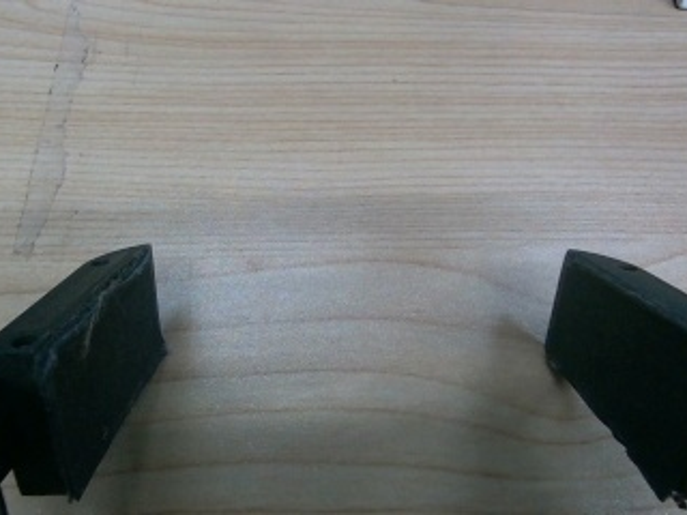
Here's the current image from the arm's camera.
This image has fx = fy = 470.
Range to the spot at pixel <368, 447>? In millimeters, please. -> 92 millimeters.
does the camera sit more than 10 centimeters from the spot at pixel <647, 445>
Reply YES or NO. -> NO.
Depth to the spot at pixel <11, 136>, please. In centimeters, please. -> 12.1 centimeters.
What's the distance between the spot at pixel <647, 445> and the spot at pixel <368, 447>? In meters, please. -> 0.046 meters.
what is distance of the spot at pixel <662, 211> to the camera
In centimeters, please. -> 12.1 centimeters.
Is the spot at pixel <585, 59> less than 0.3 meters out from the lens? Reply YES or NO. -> YES.
